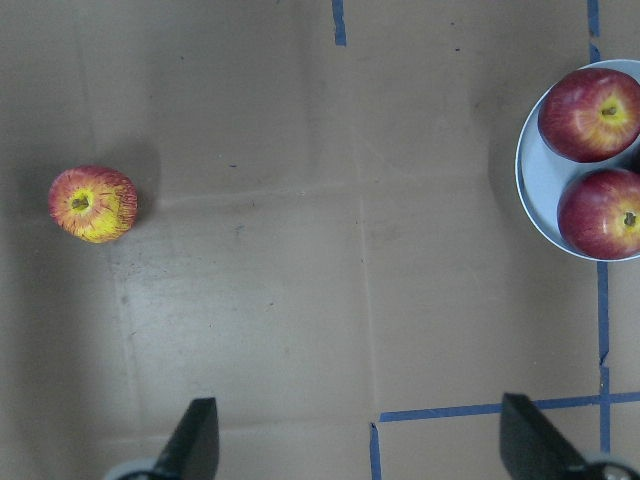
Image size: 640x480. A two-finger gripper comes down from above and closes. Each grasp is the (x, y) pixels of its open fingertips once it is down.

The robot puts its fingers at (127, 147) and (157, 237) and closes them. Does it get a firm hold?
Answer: No

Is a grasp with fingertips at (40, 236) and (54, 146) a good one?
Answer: No

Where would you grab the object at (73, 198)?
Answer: [[94, 155], [105, 251]]

